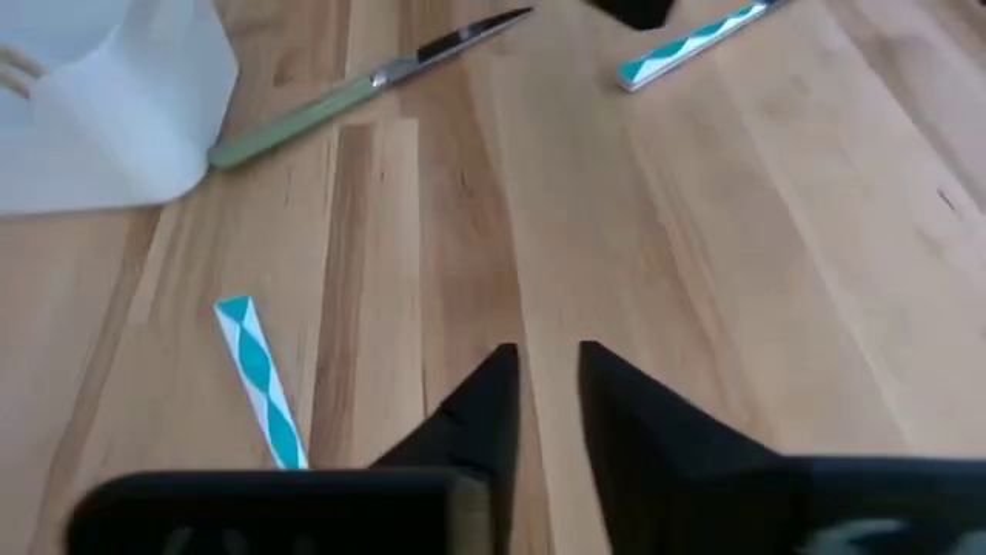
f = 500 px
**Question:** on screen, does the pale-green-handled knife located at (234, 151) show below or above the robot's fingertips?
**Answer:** Above.

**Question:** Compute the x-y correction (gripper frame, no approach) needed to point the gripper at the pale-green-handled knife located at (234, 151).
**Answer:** 15.6 centimetres left, 2.5 centimetres up.

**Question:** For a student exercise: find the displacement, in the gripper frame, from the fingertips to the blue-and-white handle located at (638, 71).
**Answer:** 6.7 centimetres right, 6.6 centimetres up, 21.1 centimetres forward.

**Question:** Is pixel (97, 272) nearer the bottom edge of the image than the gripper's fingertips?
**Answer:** No.

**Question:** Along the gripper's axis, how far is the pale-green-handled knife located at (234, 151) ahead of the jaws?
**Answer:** 18.1 centimetres.

